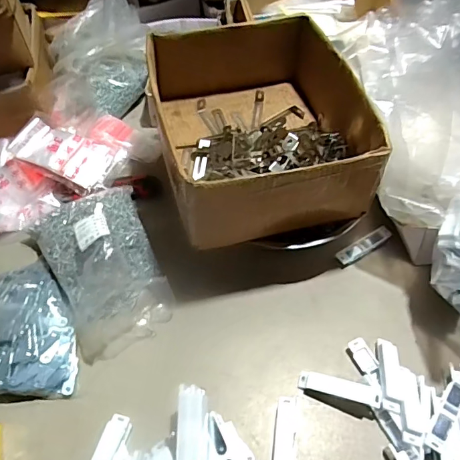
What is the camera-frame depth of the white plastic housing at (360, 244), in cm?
66.9
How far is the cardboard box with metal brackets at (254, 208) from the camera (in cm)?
62.6
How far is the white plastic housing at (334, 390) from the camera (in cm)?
53.4
